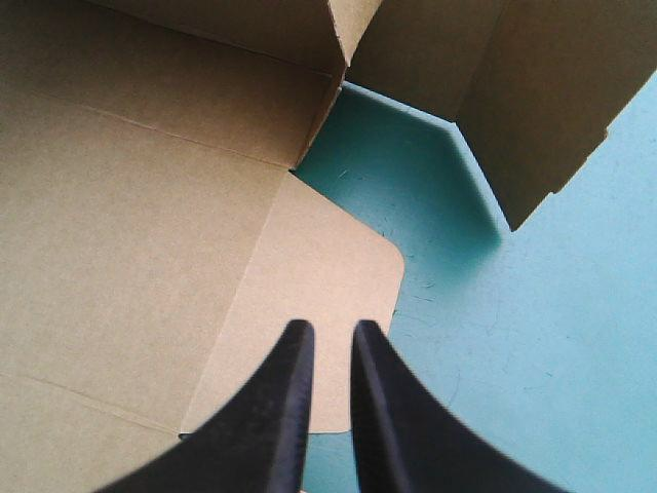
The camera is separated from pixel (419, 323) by three hundred twenty-one millimetres.
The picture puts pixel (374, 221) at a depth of three hundred fifty millimetres.
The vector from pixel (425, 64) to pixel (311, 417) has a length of two hundred thirty-eight millimetres.
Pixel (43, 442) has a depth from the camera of two hundred sixty-five millimetres.
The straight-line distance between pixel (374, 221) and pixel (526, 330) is one hundred twenty millimetres.
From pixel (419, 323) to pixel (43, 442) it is two hundred eighteen millimetres.
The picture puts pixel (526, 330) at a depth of three hundred twenty-six millimetres.
